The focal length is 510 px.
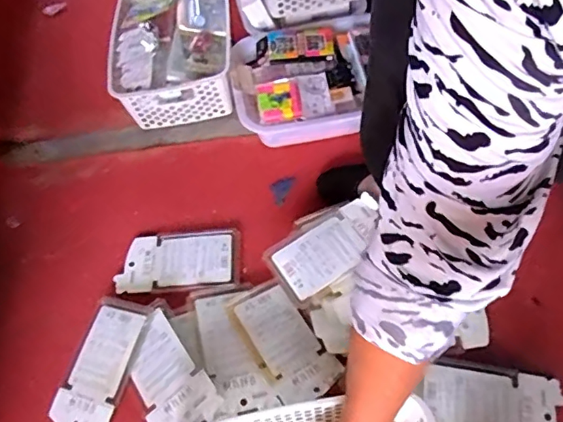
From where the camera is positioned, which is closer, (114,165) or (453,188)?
(453,188)

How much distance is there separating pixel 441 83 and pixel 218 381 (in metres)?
0.462

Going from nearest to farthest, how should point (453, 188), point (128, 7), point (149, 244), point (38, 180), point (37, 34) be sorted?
1. point (453, 188)
2. point (149, 244)
3. point (38, 180)
4. point (128, 7)
5. point (37, 34)

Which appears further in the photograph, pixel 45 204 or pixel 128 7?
pixel 128 7

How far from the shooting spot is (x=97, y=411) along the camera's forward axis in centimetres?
59.8

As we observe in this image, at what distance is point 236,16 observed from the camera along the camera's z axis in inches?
33.43

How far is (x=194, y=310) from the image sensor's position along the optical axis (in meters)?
0.663

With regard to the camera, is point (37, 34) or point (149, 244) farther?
point (37, 34)

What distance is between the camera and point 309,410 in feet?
1.680

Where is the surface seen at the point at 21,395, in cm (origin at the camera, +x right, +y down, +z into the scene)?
(-32.5, 22.9, 64.6)

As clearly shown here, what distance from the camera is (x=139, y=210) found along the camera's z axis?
2.519 feet

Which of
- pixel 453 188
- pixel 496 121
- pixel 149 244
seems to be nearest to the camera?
pixel 496 121

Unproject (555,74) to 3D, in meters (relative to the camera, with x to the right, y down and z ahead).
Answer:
(0.121, -0.061, 0.223)

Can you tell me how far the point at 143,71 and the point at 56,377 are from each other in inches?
18.29

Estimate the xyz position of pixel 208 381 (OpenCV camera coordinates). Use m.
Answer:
(-0.084, 0.196, 0.592)

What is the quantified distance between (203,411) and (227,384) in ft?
0.130

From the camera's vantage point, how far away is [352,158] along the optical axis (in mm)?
747

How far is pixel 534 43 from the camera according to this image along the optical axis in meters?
0.212

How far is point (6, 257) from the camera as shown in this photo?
2.291 feet

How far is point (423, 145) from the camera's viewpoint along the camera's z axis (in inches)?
10.80

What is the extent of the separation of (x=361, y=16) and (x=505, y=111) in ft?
2.161

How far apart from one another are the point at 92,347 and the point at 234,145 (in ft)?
1.177

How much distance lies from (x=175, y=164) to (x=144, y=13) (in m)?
0.272
